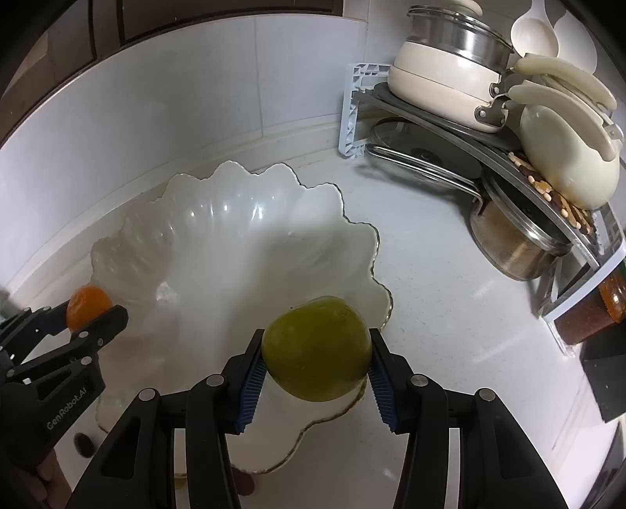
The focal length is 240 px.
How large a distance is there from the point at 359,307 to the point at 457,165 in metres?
0.316

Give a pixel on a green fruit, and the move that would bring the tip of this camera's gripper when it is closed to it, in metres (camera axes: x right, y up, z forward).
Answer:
(317,347), offset (-0.001, 0.007, -0.043)

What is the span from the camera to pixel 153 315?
0.656 feet

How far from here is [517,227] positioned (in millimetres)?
192

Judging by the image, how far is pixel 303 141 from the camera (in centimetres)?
35.8

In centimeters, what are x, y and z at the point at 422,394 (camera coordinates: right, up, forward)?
(3.5, -4.1, 6.6)

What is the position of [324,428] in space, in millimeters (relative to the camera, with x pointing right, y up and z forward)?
(6, -127, 162)

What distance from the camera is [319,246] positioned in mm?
227

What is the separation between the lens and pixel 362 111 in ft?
0.993

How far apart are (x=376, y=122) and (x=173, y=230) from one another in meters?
0.343

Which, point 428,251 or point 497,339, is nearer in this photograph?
point 497,339

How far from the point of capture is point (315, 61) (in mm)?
258

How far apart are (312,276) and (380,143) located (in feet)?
0.711

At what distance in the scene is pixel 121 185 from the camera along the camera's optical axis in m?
0.240

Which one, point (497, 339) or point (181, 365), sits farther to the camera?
point (497, 339)

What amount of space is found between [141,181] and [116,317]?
23.4 centimetres

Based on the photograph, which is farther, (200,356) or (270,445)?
(200,356)

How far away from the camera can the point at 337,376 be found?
86 millimetres
